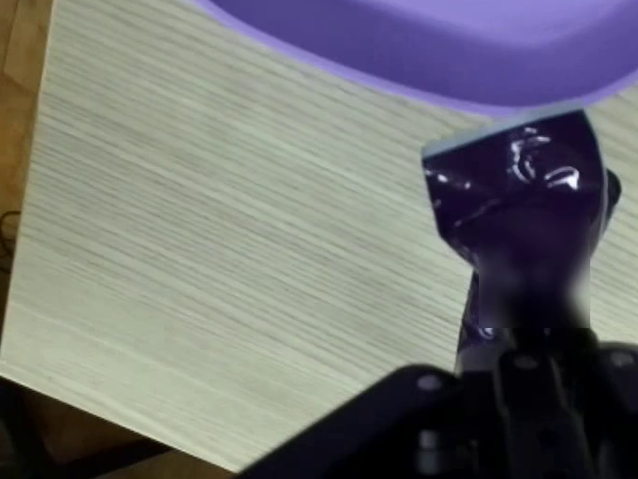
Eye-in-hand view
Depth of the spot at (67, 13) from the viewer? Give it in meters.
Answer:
0.265m.
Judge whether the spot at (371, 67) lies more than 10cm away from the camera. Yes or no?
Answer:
Yes.
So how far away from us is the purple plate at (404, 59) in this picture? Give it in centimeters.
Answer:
22.3cm.
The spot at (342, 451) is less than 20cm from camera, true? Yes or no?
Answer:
Yes.
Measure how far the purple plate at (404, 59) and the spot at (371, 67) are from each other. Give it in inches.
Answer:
0.5in.
